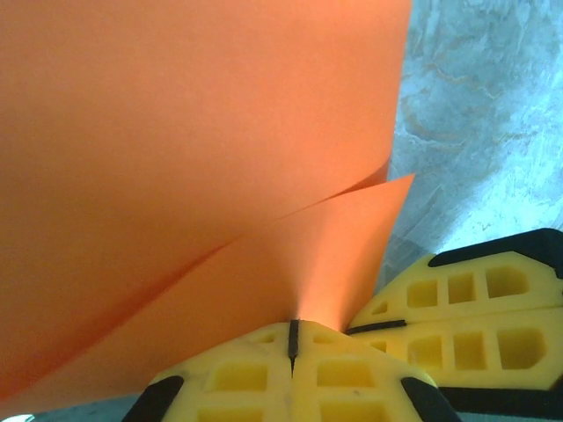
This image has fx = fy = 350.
Given the desk at (478,131) and the spot at (217,268), return the one closer to the camera. Reply in plain English.
Answer:
It looks like the spot at (217,268) is nearer.
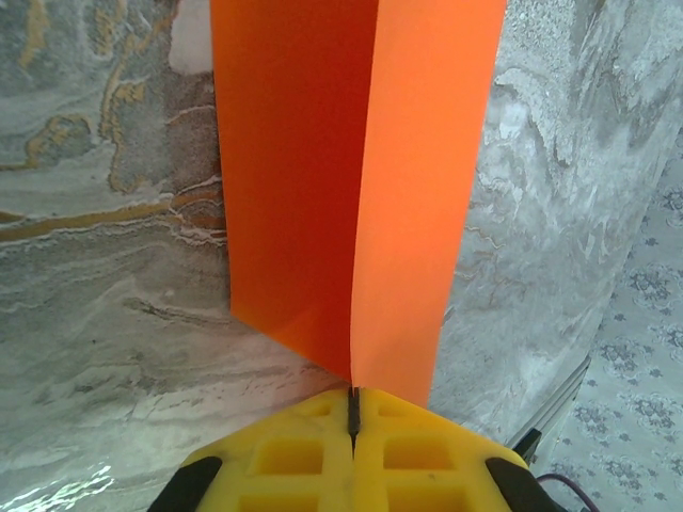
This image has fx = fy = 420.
Given the spot at (400,288) and the spot at (57,29), return the one closer to the camera. Reply in plain English.
Answer:
It looks like the spot at (57,29) is nearer.
